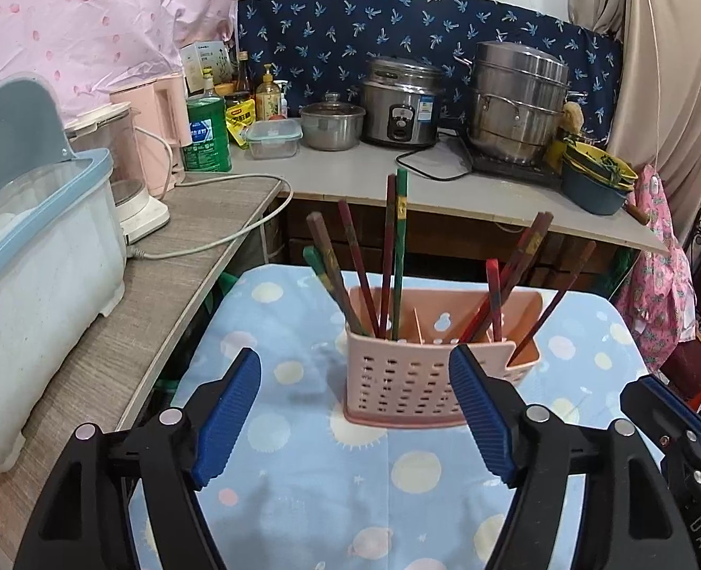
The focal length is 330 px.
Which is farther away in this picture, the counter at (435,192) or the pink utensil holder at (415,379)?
the counter
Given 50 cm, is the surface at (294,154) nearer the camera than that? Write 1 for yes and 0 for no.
0
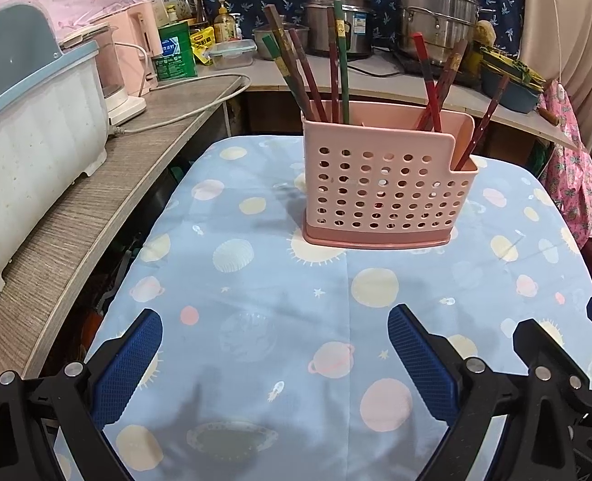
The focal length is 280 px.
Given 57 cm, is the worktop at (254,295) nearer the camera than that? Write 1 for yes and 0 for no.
1
